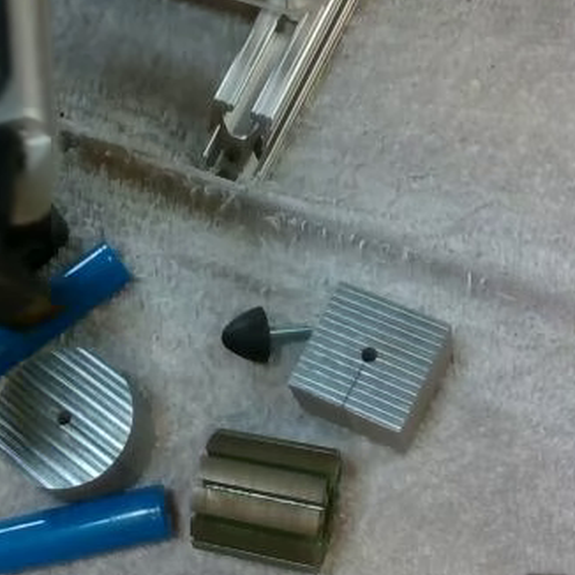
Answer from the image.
### Should the blue cylinder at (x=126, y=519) go left or right if it is to be horizontally centred in this photo?
right

### From the camera's view, does the small grey block at (x=369, y=369) sit to the right or to the left of the blue cylinder?
right

### Is the small grey block at (x=369, y=369) too wide to fit in a gripper that opens to 20 mm? Return a boolean.
true

